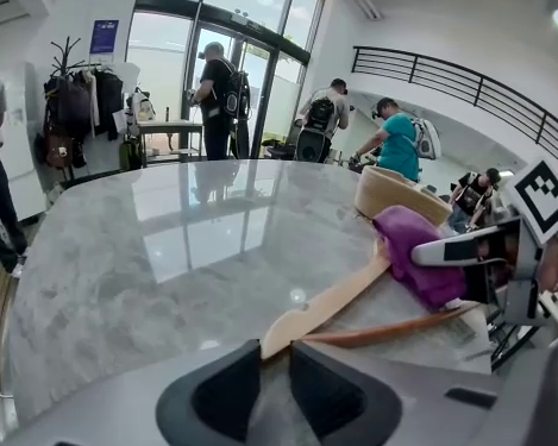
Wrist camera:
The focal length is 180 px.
Query: Is the spot at pixel 406,311 set back farther from the camera than the spot at pixel 224,313? True or false?
Result: True.
Query: Camera-to-spot at pixel 257,138 range in cm?
Result: 384 centimeters.
Query: Please report the distance between the lens and the spot at pixel 277,249. [cm]
Result: 20 centimeters.
Query: which one is more distant the spot at pixel 112,202 or the spot at pixel 371,125
Result: The spot at pixel 371,125.
Query: Looking at this photo, what's the depth of the spot at pixel 223,246 in cm?
Result: 18 centimeters.
Query: In the actual world, the spot at pixel 224,313 is how far from the spot at pixel 277,249 in cm?
Result: 10 centimeters.
Query: If I drew a straight line from the spot at pixel 406,311 to the spot at pixel 371,125, how long would it be in cm?
Result: 779 centimeters.
